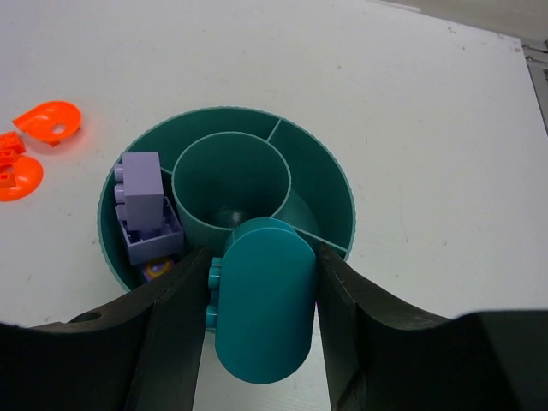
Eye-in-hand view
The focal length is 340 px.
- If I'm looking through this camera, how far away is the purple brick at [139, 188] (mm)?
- ~175 mm.
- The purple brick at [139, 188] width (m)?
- ~0.026 m.
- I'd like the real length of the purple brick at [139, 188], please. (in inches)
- ~1.7 in.
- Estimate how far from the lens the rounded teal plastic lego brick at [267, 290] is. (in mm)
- ~130 mm.
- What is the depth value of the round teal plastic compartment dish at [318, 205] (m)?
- ~0.244 m.
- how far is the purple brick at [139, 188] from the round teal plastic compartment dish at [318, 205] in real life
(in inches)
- ~4.8 in.
